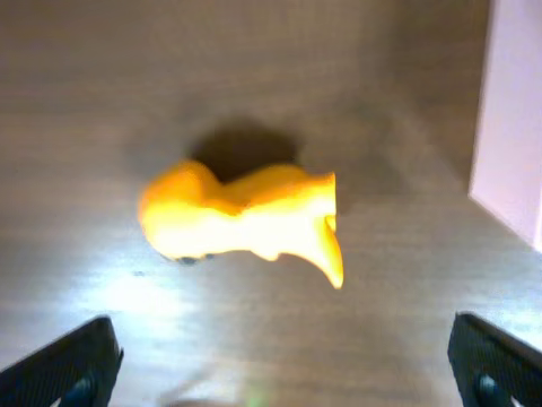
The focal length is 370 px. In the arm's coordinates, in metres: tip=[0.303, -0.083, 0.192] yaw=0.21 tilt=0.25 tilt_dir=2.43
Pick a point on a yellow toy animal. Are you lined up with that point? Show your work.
Yellow toy animal: at (265, 214)
Spot straight below the gripper: (322, 199)
Error right in the picture ≈ -0.036 m
Error up in the picture ≈ -0.010 m
Picture right, in the arm's axes = (cos(yaw), sin(yaw)) = (cos(0.21), sin(0.21)) = (0.978, 0.208)
Picture up, in the arm's axes = (-sin(yaw), cos(yaw)) = (-0.208, 0.978)
Move = error right × picture right + error up × picture up = -0.036 × (0.978, 0.208) + (-0.010) × (-0.208, 0.978) = (-0.033, -0.017) m
Goal = tip + move = (0.303, -0.083) + (-0.033, -0.017) = (0.270, -0.100) m
Length of the move = √((-0.033)² + (-0.017)²) = 0.037 m
Lined up (within 0.02 m)? 0.037 ≥ 0.02, so no
